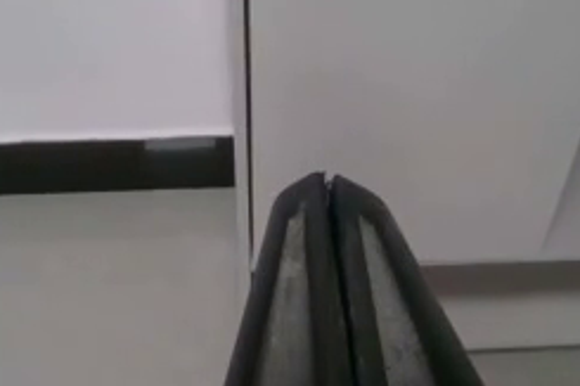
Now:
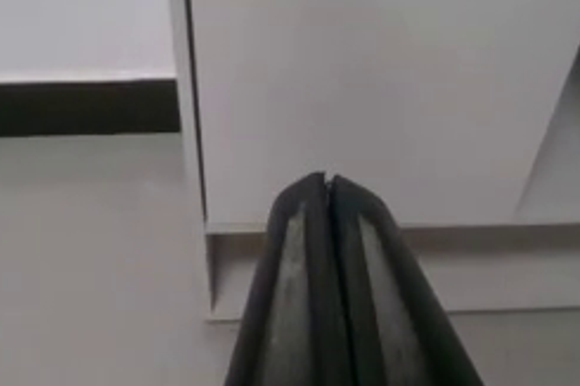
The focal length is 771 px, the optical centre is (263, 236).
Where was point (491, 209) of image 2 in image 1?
[519, 245]
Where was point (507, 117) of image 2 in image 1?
[534, 156]
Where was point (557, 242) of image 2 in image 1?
[579, 283]
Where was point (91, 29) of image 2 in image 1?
[135, 90]
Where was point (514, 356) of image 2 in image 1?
out of view
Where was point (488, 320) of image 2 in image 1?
[517, 358]
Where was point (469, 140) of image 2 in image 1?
[499, 179]
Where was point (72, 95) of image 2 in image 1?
[114, 153]
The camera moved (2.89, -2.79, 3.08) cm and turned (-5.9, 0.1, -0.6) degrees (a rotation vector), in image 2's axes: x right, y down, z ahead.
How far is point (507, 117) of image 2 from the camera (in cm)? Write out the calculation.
Match in image 1: (534, 156)
Lens distortion: small
Without the rotation = (534, 156) rotated by (5.9, -0.1, 0.6) degrees = (538, 78)
Parallax in y = 78 − 117 = -39 px
Pixels from centre = 78 − 236 = -158 px
Depth = (focal length × move down − pixels from centre × move ahead) / parallax = (771 × (-2.79) − (-158) × 3.08) / (-39) = (-2151.09 − (-486.64)) / (-39) = -1664.45 / (-39) = 42.7 cm
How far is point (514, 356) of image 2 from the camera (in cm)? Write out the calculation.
Match in image 1: out of view, so can't triangulate
Depth by eye ≈ 57.0 cm
